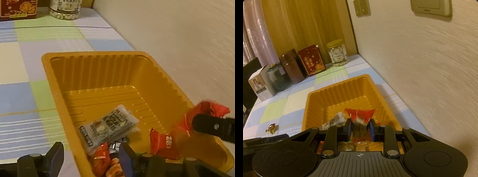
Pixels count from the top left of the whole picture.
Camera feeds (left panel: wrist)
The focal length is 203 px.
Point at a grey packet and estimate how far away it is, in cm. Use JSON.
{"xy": [111, 126], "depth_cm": 26.9}
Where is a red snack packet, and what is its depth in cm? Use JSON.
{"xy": [211, 110], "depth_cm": 19.0}
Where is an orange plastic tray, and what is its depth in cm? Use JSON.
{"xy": [97, 67], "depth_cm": 35.5}
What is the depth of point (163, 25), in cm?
42.7
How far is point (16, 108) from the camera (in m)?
0.305
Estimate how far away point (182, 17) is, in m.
0.373
